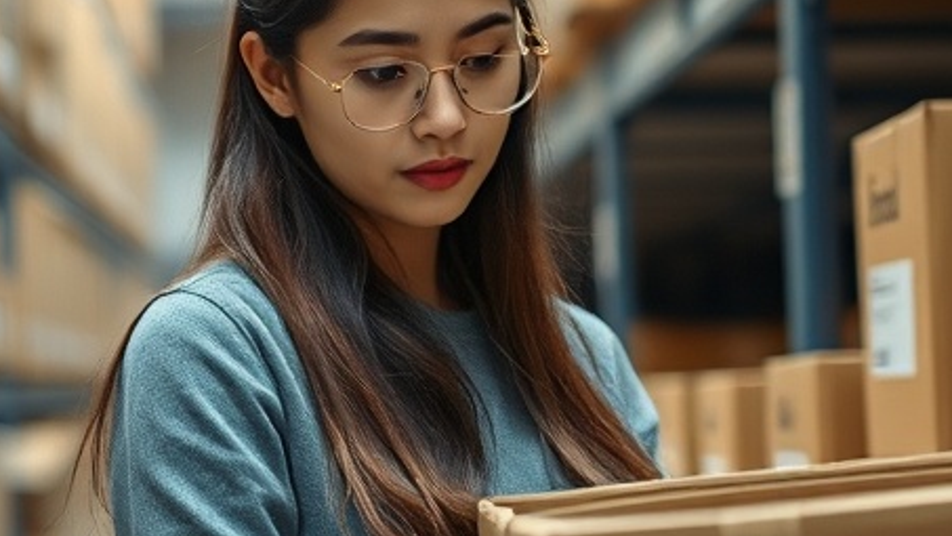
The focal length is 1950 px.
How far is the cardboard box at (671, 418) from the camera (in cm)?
388.7
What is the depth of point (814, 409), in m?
2.74
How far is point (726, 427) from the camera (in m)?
3.35
